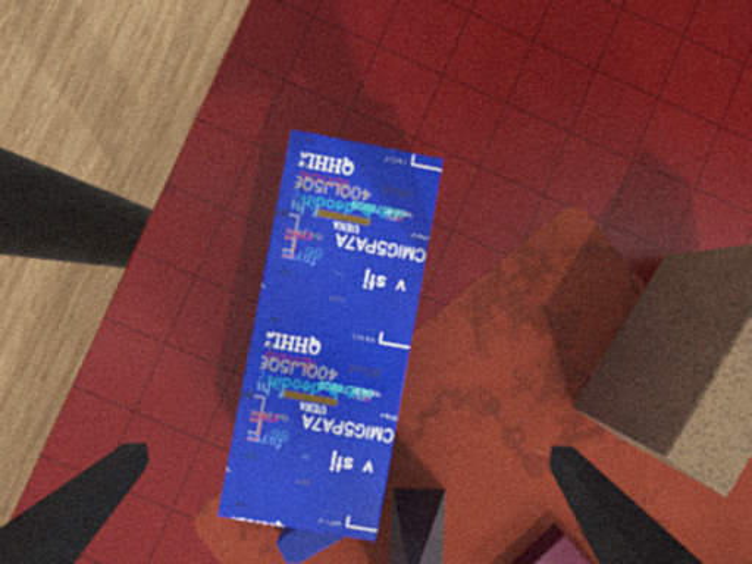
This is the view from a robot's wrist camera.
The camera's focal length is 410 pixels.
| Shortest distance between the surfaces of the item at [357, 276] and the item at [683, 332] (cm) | 9.9 |
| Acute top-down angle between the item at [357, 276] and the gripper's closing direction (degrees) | 80 |
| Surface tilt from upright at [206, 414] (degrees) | 90 |
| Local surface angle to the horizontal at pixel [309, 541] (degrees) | 0 |
